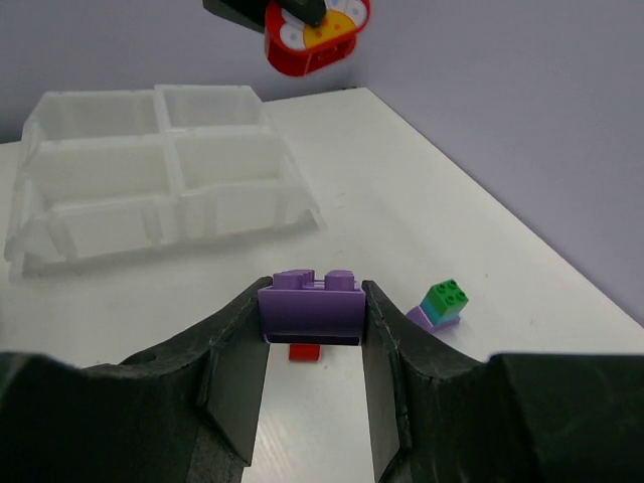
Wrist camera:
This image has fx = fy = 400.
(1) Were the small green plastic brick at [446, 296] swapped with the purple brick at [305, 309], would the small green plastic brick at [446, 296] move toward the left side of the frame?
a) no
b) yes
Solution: b)
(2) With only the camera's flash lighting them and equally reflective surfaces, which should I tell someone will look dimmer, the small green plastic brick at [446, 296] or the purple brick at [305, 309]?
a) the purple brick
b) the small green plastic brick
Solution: b)
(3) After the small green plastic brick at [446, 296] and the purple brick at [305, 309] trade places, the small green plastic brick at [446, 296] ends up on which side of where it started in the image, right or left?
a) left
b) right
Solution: a)
